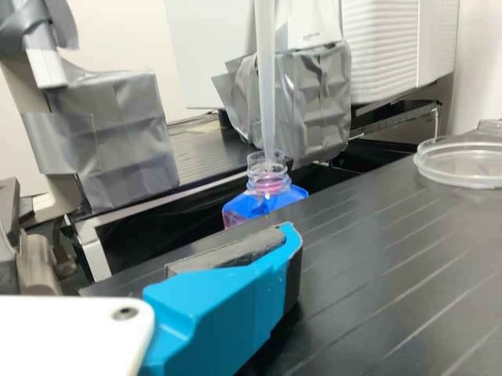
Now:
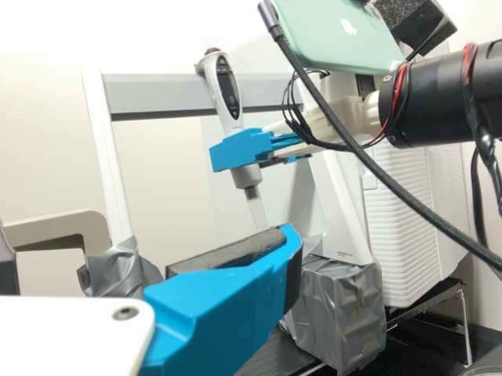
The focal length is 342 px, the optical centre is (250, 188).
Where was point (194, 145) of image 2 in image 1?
out of view
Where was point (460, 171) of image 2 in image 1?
out of view
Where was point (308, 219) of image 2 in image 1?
[275, 14]
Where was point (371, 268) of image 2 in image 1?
[340, 51]
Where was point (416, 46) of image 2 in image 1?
out of view
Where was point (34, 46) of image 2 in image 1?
out of view
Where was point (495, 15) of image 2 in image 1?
out of view
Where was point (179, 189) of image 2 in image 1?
out of view
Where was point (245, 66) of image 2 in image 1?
out of view
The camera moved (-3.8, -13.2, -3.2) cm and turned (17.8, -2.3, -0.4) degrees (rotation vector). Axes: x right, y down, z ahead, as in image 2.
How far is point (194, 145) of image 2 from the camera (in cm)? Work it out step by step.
Match in image 1: out of view, so can't triangulate
Depth: about 72.8 cm
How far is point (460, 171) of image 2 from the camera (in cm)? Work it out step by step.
Match in image 1: out of view, so can't triangulate
Depth: about 66.2 cm
